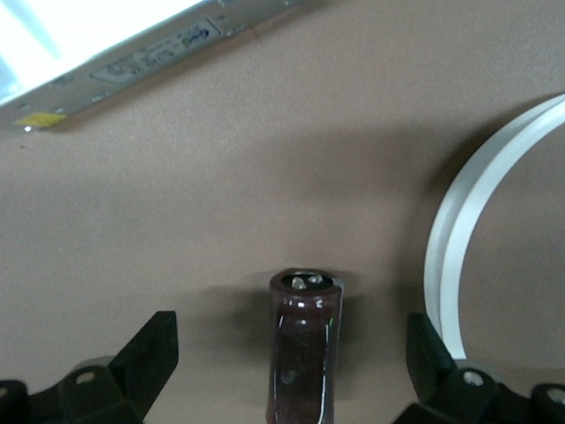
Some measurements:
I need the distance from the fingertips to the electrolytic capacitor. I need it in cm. 1.4 cm
